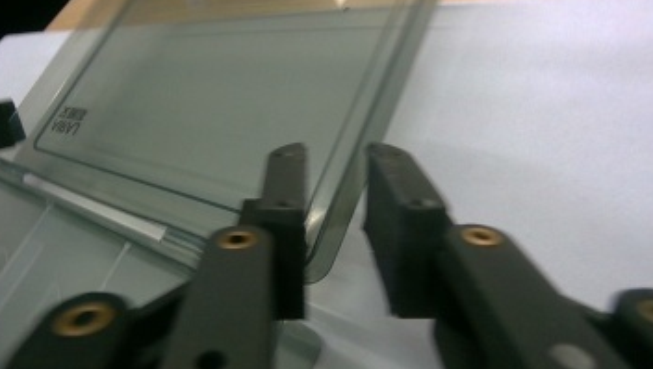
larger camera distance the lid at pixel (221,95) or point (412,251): the lid at pixel (221,95)
